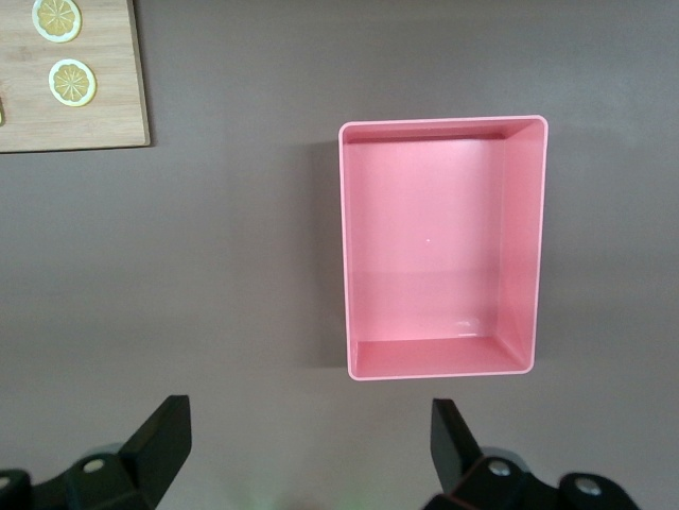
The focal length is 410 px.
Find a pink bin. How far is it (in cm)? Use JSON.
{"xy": [441, 196], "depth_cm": 58.1}
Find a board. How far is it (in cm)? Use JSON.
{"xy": [38, 122], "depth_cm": 55.2}
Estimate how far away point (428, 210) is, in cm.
58.5
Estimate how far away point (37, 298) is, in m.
0.61
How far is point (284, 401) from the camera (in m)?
0.65
